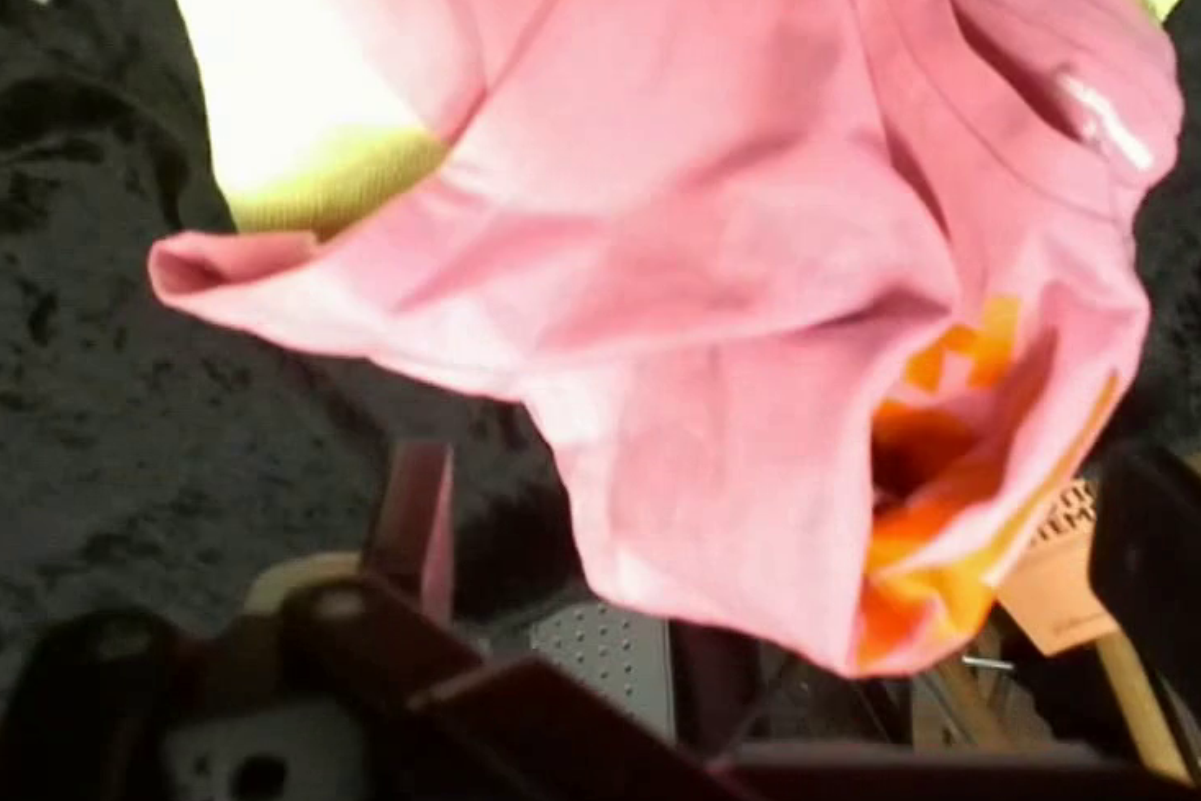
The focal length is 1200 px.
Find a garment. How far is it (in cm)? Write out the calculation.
Position in the image: (797, 104)
Opposite edges: (393, 91), (1145, 309)
Size in pixels = √((1145 - 393)² + (309 - 91)²) = 783 px
Real size ≈ 17.8 cm
Depth = focal length · real size / size in pixels = 1200 · 17.8 / 783 = 27.3 cm
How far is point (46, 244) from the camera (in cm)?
36.1
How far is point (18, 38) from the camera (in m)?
0.315
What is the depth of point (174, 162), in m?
0.340
